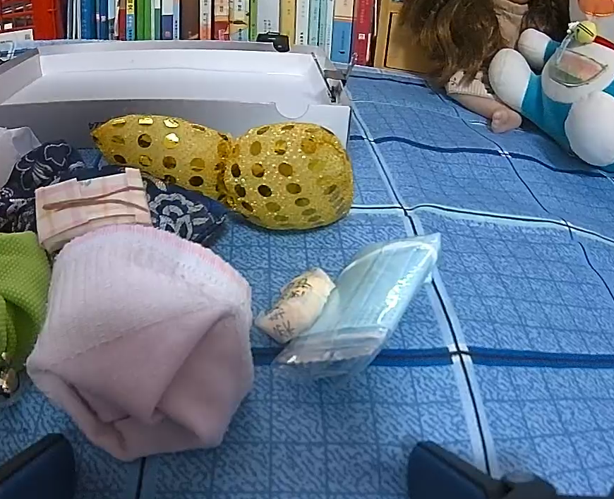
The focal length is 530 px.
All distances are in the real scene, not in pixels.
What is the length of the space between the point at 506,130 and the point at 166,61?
1.109 ft

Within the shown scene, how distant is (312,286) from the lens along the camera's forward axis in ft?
0.627

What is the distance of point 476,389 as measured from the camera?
18.0 centimetres

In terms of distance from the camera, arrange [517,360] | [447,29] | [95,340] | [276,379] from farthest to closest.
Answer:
[447,29] > [517,360] > [276,379] > [95,340]

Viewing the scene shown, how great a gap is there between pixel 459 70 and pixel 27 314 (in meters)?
0.475

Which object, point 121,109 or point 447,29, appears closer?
point 121,109

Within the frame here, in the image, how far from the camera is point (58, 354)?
0.420 ft

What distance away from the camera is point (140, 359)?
12.8 cm

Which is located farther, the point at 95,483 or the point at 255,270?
the point at 255,270

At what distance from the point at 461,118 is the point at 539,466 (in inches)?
15.00

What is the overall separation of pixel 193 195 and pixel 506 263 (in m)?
0.155

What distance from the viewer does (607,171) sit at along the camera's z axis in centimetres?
40.7

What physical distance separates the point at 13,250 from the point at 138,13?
0.505 m

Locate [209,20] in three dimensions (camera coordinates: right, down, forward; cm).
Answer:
(-11.1, -28.3, 59.2)

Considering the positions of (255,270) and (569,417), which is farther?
(255,270)

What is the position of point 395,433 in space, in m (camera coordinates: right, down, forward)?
(0.030, 0.058, 0.161)

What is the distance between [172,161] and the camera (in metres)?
0.212

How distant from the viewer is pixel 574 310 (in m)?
0.231

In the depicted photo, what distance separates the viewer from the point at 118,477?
0.134m

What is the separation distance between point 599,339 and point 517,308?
0.045m

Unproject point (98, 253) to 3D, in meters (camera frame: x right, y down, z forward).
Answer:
(-0.062, 0.000, 0.148)

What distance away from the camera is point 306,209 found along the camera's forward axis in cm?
22.3

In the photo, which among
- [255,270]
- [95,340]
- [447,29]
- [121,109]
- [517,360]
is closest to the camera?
[95,340]
